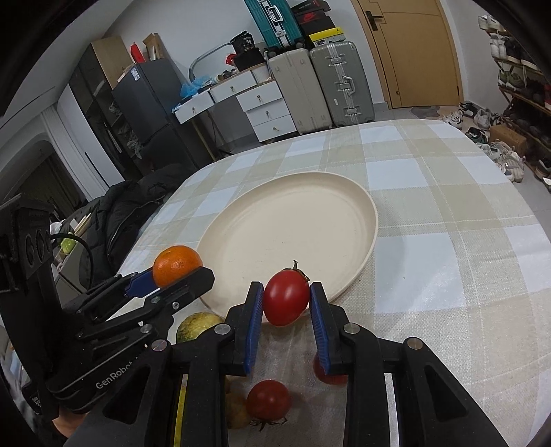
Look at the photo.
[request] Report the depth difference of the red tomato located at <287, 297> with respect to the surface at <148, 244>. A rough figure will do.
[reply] -0.25 metres
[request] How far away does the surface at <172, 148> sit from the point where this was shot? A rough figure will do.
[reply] 1.91 metres
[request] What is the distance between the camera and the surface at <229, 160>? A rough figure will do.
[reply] 0.51 metres
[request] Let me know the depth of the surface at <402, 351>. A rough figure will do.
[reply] 0.06 metres
